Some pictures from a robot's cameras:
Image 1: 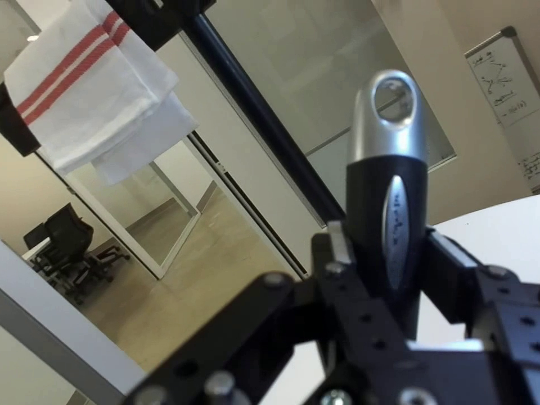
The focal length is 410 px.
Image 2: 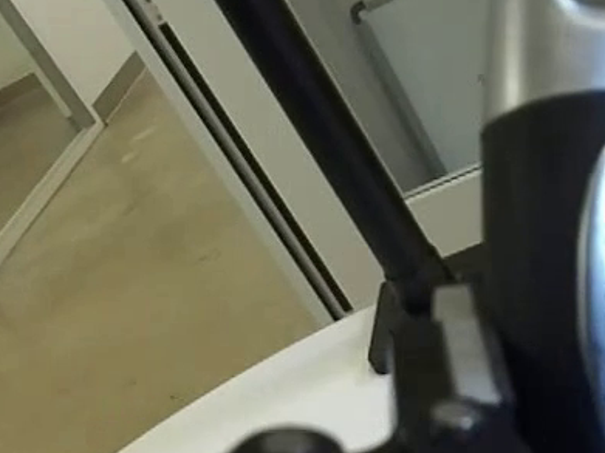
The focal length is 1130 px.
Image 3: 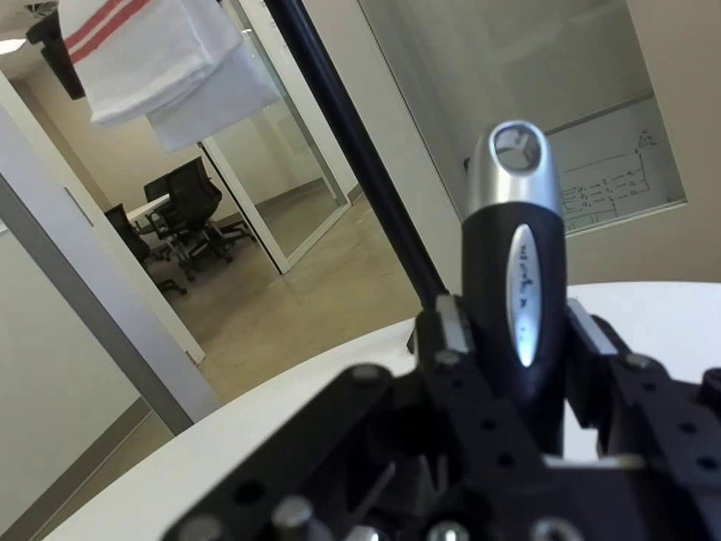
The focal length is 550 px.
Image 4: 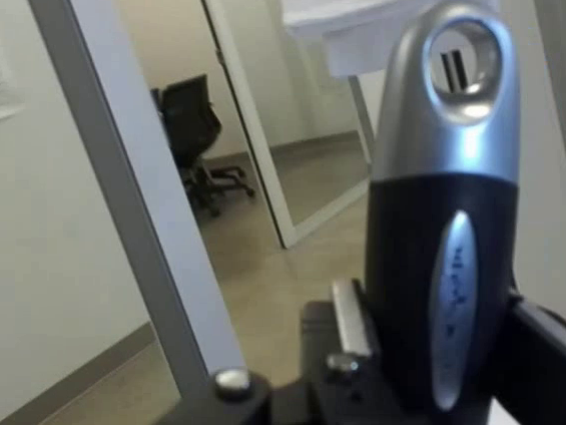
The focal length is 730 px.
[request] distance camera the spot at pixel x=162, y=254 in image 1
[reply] ~4.00 m.
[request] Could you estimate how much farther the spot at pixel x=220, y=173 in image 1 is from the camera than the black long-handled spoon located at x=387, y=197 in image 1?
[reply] ~1.60 m.
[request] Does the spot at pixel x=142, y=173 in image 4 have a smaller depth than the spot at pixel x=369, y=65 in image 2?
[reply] Yes.
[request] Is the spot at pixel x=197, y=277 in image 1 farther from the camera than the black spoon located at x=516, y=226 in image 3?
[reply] Yes.
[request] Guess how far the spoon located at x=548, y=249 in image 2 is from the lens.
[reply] ~0.14 m.
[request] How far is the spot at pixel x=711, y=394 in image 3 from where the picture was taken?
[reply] ~0.11 m.
